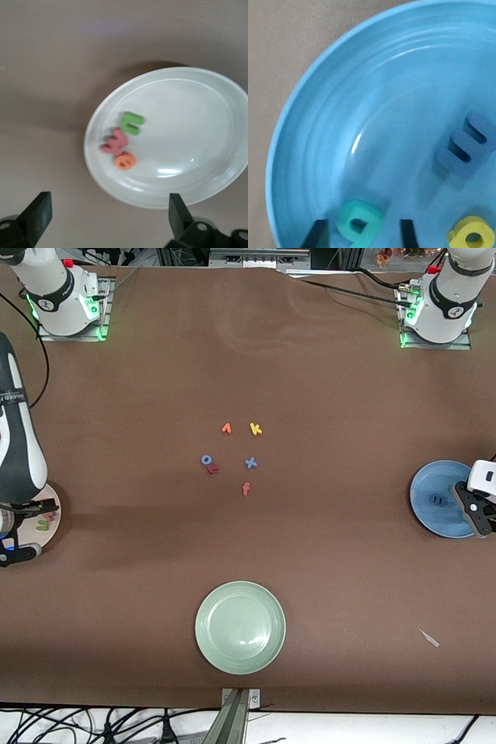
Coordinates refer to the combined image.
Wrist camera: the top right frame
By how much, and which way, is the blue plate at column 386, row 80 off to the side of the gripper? right: 1.3 centimetres
